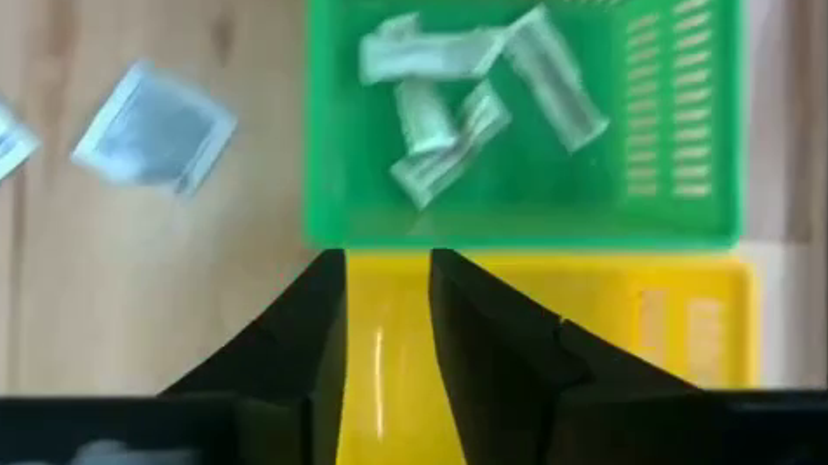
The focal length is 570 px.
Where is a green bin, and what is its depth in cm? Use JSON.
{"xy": [524, 74], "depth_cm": 24.5}
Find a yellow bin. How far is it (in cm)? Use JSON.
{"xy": [594, 298], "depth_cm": 24.5}
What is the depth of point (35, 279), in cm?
23.2
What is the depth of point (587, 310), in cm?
24.5
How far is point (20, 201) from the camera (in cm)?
23.2
